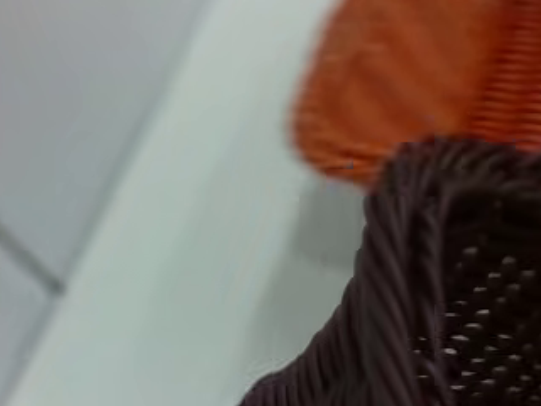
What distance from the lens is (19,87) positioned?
0.51 metres

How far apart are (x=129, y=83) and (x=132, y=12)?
0.04m

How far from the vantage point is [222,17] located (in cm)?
64.5

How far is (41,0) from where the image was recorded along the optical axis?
512 millimetres

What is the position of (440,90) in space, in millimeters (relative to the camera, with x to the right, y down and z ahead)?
(85, -56, 538)

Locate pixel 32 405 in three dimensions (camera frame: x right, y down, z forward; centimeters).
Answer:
(-12.7, 10.9, 54.0)

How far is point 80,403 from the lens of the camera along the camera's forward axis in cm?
53.0

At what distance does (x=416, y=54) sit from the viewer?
522mm

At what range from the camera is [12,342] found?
543 mm

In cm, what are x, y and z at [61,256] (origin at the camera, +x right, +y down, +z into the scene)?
(-11.6, 2.9, 56.6)

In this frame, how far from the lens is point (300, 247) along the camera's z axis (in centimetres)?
52.8

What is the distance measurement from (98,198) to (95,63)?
7.8cm

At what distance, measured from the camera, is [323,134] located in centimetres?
45.3

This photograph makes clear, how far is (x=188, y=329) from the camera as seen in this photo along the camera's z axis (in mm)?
526

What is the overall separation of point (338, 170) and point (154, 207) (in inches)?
6.83

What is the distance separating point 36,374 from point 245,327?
0.411 feet

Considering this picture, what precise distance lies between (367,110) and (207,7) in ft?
0.64

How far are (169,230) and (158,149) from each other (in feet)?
0.19
